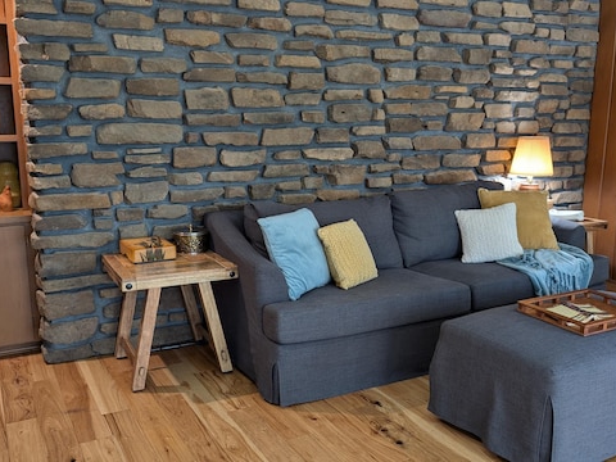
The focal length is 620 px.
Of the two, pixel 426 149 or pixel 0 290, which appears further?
pixel 426 149

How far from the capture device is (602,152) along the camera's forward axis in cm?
476

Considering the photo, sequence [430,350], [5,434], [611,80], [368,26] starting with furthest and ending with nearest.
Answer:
[611,80]
[368,26]
[430,350]
[5,434]

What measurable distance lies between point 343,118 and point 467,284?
129 cm

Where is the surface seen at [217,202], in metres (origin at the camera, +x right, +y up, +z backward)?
(-0.51, 0.16, -3.51)

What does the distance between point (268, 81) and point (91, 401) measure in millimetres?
1913

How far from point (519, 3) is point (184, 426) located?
11.8 feet

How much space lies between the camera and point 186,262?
3.09 meters

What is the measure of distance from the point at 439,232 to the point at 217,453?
1919 mm

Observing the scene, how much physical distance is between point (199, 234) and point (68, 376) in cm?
95

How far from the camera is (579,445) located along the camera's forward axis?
2195mm

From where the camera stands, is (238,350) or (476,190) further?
(476,190)

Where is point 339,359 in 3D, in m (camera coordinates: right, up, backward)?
(0.14, -0.59, -2.84)

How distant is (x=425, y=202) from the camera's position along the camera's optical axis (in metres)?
3.75

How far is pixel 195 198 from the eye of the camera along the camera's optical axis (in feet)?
11.3

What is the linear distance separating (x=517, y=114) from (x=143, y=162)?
274 centimetres

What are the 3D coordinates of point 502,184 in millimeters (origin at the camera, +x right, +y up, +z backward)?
(1340, 323, -4286)

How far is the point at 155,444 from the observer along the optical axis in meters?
2.47

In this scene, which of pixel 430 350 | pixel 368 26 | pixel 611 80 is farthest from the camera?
pixel 611 80

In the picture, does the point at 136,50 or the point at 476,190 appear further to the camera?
the point at 476,190

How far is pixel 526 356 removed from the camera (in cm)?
222

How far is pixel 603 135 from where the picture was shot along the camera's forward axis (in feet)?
15.6

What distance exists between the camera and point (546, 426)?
7.04 feet
